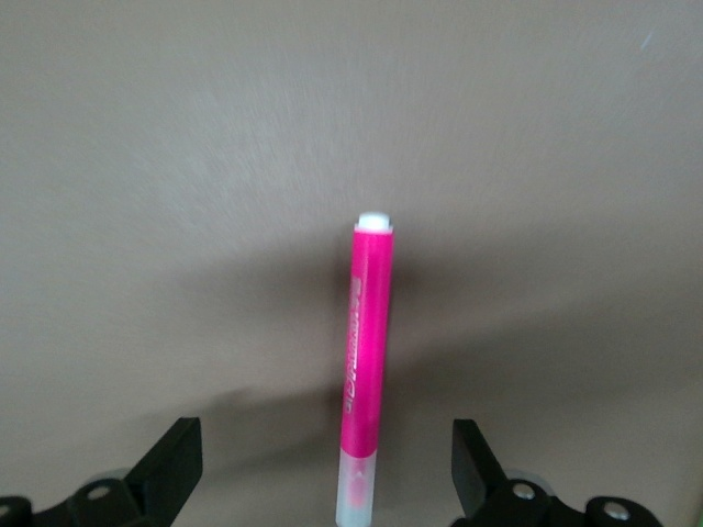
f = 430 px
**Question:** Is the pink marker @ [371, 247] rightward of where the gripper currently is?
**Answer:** yes

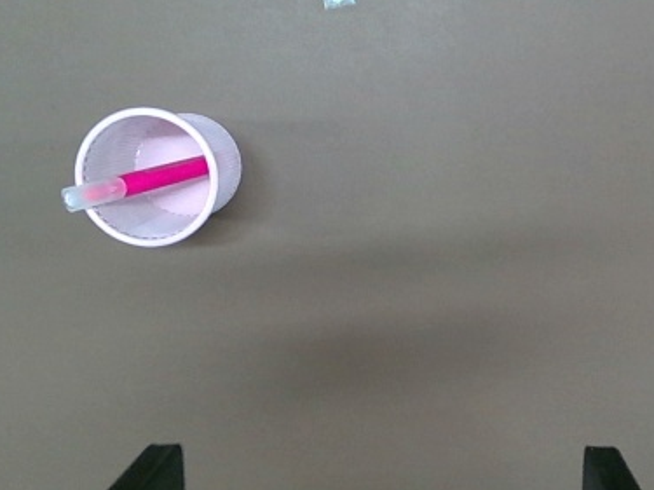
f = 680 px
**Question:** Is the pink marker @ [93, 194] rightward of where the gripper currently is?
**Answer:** no

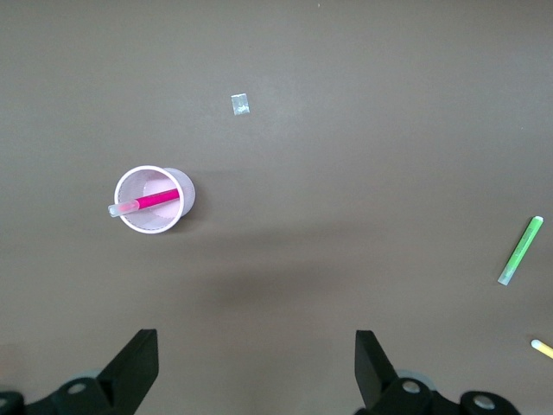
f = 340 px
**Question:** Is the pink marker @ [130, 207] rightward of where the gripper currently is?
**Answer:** no

